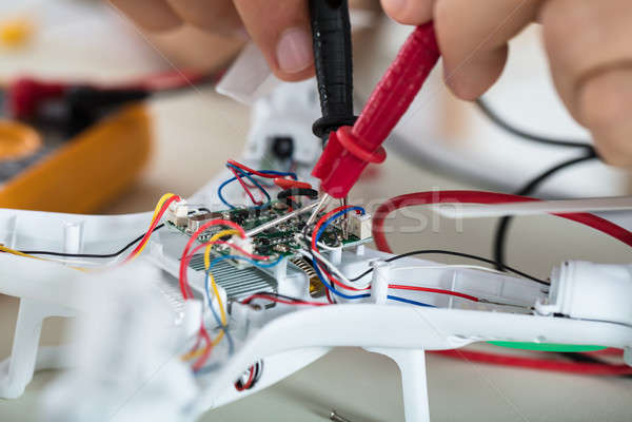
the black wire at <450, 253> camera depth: 12in
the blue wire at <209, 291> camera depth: 10in
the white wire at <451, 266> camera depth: 11in
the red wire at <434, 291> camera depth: 11in
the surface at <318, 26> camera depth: 11in
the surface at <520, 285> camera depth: 11in
